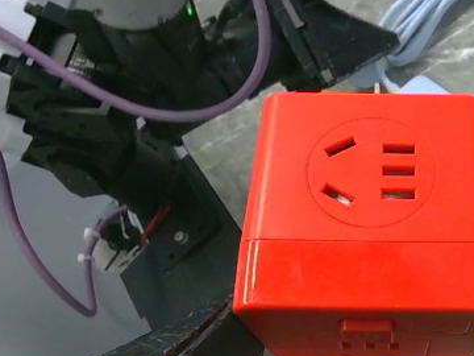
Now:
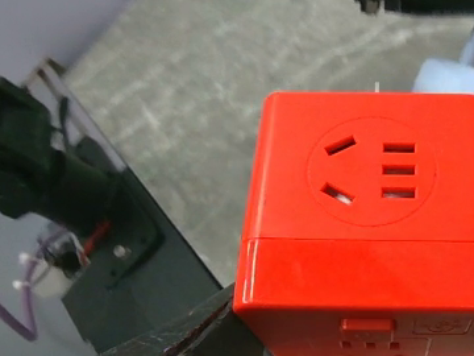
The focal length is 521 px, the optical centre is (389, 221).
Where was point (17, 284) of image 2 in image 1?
[81, 257]
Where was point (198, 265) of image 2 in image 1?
hidden
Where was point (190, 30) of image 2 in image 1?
hidden
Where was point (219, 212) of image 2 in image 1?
hidden
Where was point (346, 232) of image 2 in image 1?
moved
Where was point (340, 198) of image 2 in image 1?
moved
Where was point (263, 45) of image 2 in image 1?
hidden
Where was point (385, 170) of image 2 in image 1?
moved
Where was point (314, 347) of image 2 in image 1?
on the gripper
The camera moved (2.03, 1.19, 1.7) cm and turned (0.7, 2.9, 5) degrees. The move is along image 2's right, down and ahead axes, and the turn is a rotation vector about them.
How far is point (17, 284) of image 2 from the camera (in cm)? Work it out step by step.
Same point in image 1: (81, 257)
Lens distortion: small
Without the rotation = (81, 257) rotated by (-0.7, -2.9, -5) degrees = (49, 293)
Disparity in x = 49 - 17 = 32 px
Pixels from centre = 49 - 389 = -340 px
Depth = (focal length · move right - pixels from centre · move ahead) / disparity = (521 · 2.03 - (-340) · 1.7) / 32 = (1057.63 - (-578)) / 32 = 1635.63 / 32 = 51.1 cm
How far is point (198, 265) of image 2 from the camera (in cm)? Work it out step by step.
Same point in image 1: hidden, so can't triangulate
Estimated depth ≈ 44.2 cm
